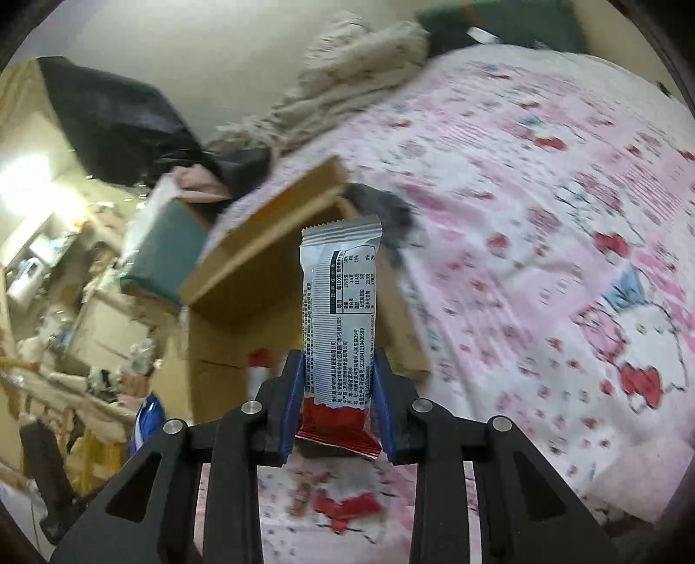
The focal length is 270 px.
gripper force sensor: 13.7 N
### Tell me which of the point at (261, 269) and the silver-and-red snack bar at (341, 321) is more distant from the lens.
The point at (261, 269)

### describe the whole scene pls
A gripper with blue-lined fingers is holding a silver and red packet with printed text on it. Behind it, an open cardboard box sits on a pink and white bed cover with cartoon cats and red bows. The room around it looks cluttered, with a bright light on the left and some bunched-up fabric at the back.

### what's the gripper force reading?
The gripper force reads 13.7 N.

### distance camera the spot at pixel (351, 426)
10.2 cm

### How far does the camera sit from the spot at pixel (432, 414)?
7.0 cm

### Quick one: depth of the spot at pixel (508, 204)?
26.6 cm

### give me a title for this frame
Gripper holding a silver and red packet over a patterned bed.

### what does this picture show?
It shows a gripper holding a silver and red wrapped packet in front of an open cardboard box on a pink and white cartoon-print bed cover.

